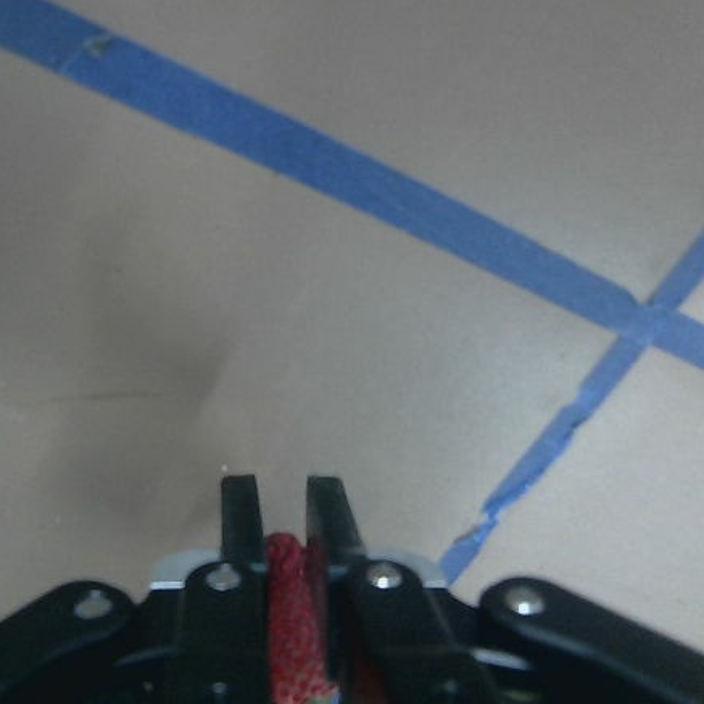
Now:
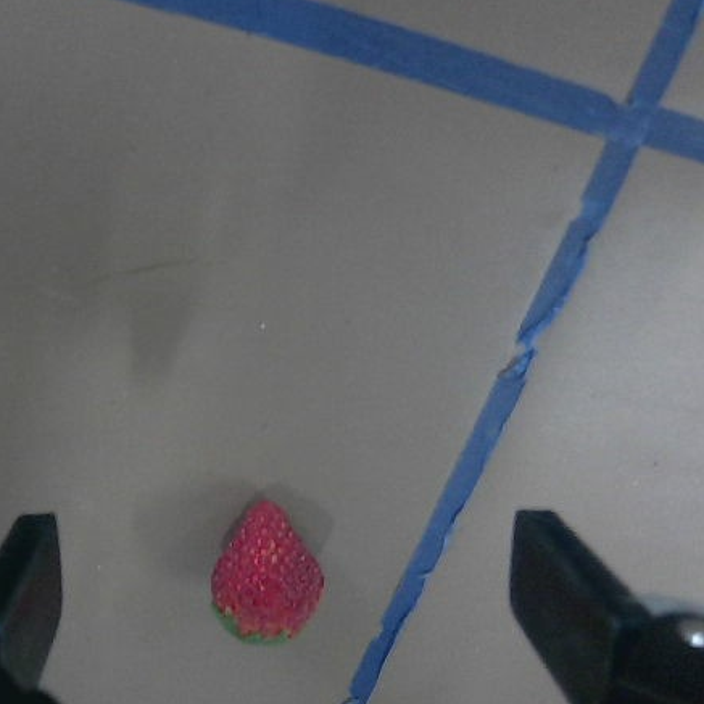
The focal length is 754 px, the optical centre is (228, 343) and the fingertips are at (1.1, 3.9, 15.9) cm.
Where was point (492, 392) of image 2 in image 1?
[445, 555]
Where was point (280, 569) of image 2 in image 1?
out of view
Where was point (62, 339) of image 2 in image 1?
out of view
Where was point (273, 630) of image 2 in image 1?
out of view
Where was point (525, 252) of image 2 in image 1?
[512, 430]
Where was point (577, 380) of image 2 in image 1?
[529, 554]
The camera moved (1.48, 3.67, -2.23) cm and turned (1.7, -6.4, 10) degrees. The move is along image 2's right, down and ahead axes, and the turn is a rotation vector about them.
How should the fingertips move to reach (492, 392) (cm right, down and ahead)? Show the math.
In image 1: (445, 555)
Lens distortion: small
With the camera's turn undone = (445, 555) rotated by (-1.7, 6.4, -10) degrees = (579, 538)
Shift in y = 538 − 392 = 146 px
Pixels from centre = 538 − 343 = 195 px
Depth = (focal length × move down − pixels from centre × move ahead) / shift = (754 × 3.67 − 195 × (-2.23)) / 146 = (2767.18 − (-434.85)) / 146 = 3202.03 / 146 = 21.9 cm
Right of the camera = (x − centre x) × depth / focal length = (492 − 228) × 21.9 / 754 = 7.7 cm
Down from the camera = (y − centre y) × depth / focal length = (392 − 343) × 21.9 / 754 = 1.4 cm
Offset = (right, down, depth) − fingertips = (7.7, 1.4, 21.9) − (1.1, 3.9, 15.9) = (6.6, -2.5, 6.0) cm
Between the fingers? no
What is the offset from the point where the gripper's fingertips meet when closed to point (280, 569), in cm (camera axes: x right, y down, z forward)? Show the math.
In image 1: out of view, so can't triangulate
Depth by eye ≈ 20.9 cm
Right of the camera = (x − centre x) × depth / focal length = (280 − 228) × 20.9 / 754 = 1.4 cm
Down from the camera = (y − centre y) × depth / focal length = (569 − 343) × 20.9 / 754 = 6.3 cm
Offset = (right, down, depth) − fingertips = (1.4, 6.3, 20.9) − (1.1, 3.9, 15.9) = (0.3, 2.4, 5.0) cm
Between the fingers? no
